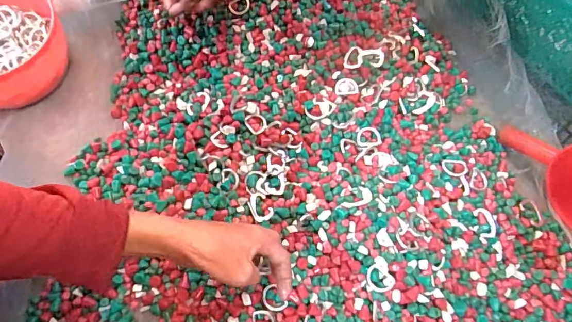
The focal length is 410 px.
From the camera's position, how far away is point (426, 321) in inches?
19.09

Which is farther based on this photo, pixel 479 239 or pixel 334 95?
pixel 334 95

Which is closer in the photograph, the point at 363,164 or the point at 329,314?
the point at 329,314

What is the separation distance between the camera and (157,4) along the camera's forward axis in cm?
68.9

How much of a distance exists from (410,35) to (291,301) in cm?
45.2

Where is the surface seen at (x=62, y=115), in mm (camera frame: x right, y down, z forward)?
(-328, -67, 602)

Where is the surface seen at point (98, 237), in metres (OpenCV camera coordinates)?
(-0.151, 0.062, 0.332)

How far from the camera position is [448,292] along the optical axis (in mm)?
503

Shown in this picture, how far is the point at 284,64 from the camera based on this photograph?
2.108ft

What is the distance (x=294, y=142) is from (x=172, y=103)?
0.195m

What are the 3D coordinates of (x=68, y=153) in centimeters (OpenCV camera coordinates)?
(-30.6, -1.1, 57.6)

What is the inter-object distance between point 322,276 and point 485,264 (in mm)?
212

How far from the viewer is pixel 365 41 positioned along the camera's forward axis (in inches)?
25.61

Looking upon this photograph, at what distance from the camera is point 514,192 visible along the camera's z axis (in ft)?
1.882

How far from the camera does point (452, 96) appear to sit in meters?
0.639

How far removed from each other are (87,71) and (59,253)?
0.403 meters

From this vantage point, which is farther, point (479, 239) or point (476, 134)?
point (476, 134)

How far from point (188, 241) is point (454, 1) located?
56.1 centimetres

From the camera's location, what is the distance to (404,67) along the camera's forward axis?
63.7 centimetres

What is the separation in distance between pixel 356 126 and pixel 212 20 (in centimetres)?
29.2

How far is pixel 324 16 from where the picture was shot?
664mm
